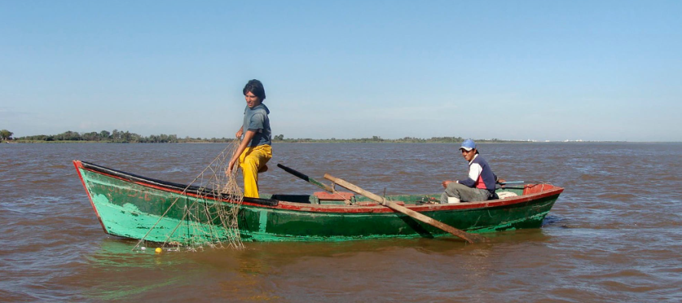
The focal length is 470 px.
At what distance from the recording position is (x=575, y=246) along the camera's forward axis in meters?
6.73

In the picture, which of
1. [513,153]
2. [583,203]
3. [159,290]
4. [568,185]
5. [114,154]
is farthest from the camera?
[513,153]

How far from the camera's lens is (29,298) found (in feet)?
14.9

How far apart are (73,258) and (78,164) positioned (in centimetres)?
119

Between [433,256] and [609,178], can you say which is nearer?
[433,256]

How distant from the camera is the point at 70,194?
11.4 metres

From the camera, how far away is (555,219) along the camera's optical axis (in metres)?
8.94

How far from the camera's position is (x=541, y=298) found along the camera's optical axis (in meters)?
4.65

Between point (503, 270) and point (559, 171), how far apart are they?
1588cm

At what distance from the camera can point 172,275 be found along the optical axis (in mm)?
5250

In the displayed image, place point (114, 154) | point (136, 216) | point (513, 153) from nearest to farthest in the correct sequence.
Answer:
point (136, 216), point (114, 154), point (513, 153)

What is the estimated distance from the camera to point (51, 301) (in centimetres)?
445

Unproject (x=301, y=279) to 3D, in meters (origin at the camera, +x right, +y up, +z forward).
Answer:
(-0.44, -1.42, 5.18)

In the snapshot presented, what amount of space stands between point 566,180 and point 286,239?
12544mm

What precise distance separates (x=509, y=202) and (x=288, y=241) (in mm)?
3348

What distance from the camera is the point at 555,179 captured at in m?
15.9

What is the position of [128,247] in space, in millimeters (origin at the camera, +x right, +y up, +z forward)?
(-2905, -1308, 6383)

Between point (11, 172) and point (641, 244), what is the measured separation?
18.6m

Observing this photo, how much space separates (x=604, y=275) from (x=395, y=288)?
2.51 metres

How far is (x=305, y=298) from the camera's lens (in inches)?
181

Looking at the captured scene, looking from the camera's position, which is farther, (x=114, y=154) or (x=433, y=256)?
(x=114, y=154)

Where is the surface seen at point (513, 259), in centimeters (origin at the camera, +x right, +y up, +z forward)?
(224, -141, 608)

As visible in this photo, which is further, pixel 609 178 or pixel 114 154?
pixel 114 154
